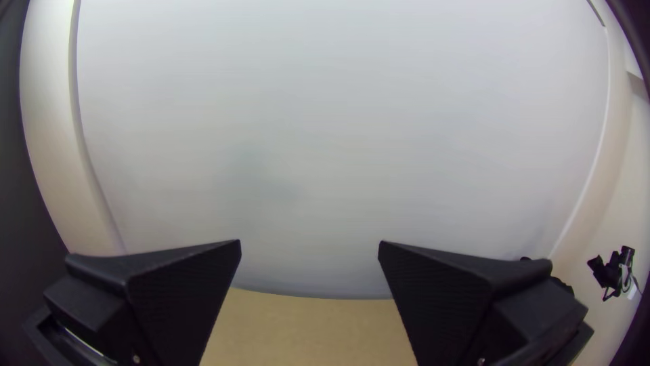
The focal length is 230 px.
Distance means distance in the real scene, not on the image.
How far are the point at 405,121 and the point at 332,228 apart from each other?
0.297 m

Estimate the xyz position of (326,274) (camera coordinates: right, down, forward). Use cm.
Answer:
(5.1, 24.9, 63.5)

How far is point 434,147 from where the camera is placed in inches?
17.57

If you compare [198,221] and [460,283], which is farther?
[198,221]

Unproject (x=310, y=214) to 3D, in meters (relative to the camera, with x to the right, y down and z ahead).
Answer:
(0.004, 0.062, 0.538)

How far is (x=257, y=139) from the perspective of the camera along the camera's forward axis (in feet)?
1.474

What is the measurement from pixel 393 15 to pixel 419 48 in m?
0.080

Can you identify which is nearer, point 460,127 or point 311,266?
point 460,127

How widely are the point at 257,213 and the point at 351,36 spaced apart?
426 millimetres

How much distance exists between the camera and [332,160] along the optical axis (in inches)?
18.50

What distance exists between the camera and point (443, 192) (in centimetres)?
50.0

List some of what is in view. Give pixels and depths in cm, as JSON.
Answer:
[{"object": "pale wall", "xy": [311, 136], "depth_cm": 44.6}]

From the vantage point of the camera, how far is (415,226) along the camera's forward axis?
551 mm

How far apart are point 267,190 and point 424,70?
414 millimetres

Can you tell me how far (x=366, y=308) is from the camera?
1.851ft

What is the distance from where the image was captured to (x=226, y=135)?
444mm

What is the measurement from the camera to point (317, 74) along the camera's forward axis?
1.265 ft
